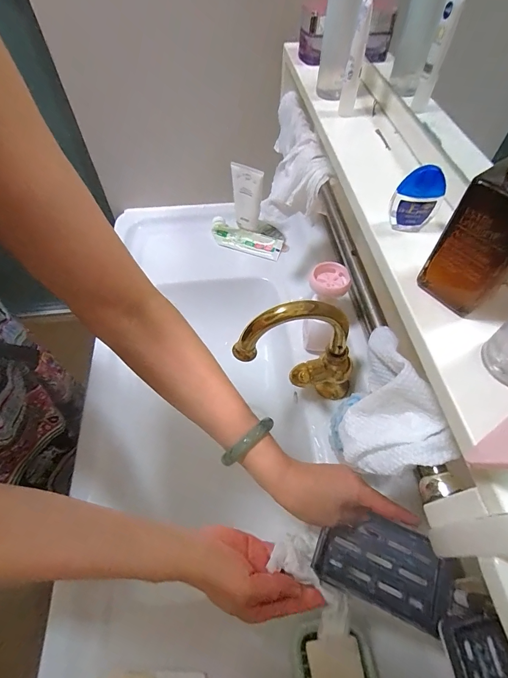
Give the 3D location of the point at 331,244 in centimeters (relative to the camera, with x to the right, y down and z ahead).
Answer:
(16.0, -19.4, 70.1)

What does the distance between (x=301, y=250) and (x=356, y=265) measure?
16.01 inches

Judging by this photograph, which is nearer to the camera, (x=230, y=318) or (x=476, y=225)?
(x=476, y=225)

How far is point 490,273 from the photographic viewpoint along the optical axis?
0.212 meters

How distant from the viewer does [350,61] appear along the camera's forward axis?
369 mm

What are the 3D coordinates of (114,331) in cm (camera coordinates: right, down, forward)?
(-14.0, -0.7, 34.1)

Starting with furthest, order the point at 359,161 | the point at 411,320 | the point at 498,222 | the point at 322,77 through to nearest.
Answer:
the point at 322,77
the point at 359,161
the point at 411,320
the point at 498,222

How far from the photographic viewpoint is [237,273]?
795mm

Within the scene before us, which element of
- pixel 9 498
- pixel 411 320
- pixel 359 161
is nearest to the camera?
pixel 411 320

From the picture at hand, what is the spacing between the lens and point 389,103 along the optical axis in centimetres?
41.1

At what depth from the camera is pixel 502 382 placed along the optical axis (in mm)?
218

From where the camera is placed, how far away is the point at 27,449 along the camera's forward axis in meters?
0.599

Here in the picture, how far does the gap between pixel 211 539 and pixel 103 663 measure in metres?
0.226

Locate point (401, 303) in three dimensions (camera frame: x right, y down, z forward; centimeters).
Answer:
(11.2, -2.7, 25.8)

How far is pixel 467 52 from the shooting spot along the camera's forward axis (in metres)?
0.463

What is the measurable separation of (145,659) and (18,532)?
0.236m

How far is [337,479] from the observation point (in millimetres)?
334

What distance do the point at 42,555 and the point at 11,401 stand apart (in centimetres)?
26.5

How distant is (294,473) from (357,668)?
0.243 m

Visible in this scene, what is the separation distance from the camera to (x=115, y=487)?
509 millimetres

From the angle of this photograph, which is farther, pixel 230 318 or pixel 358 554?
pixel 230 318

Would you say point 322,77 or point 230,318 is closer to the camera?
point 322,77

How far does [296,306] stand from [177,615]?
16.42 inches
